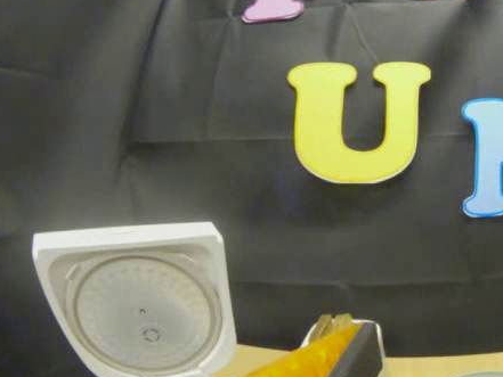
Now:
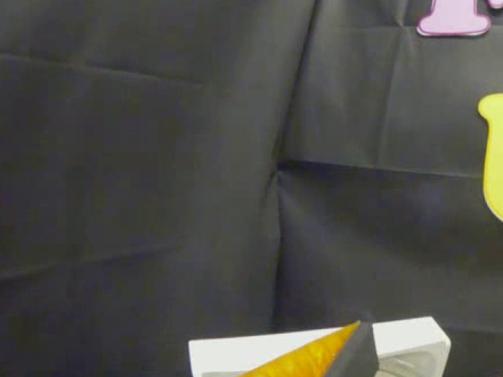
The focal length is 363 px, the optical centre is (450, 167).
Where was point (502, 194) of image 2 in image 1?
[311, 150]
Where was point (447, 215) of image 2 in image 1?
[267, 176]
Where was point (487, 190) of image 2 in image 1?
[298, 148]
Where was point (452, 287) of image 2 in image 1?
[282, 243]
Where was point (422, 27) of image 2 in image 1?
[246, 16]
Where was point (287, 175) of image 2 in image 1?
[135, 157]
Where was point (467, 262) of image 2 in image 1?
[289, 217]
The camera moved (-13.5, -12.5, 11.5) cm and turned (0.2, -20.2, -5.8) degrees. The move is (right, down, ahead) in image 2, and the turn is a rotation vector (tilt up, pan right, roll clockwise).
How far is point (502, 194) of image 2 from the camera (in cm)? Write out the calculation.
Same point in image 1: (311, 150)
Lens distortion: too large to triangulate
Depth by eye ≈ 78.0 cm
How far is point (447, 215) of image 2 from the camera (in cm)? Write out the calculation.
Same point in image 1: (267, 176)
Lens distortion: too large to triangulate
Depth by eye ≈ 80.5 cm
